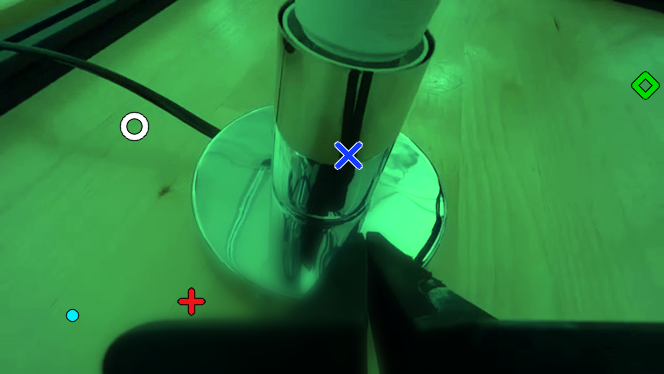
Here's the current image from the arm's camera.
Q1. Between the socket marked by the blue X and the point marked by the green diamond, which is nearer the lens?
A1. Closer: the socket marked by the blue X

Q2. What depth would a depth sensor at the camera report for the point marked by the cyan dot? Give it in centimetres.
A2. 15 centimetres or so.

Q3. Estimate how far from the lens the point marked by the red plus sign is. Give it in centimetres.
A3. The point marked by the red plus sign sits about 16 centimetres away.

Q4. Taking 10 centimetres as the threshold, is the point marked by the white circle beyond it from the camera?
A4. Yes

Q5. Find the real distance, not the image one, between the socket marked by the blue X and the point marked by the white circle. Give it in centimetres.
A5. Estimated: 19 centimetres.

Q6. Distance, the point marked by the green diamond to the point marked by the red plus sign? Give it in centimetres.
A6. It comes to 44 centimetres.

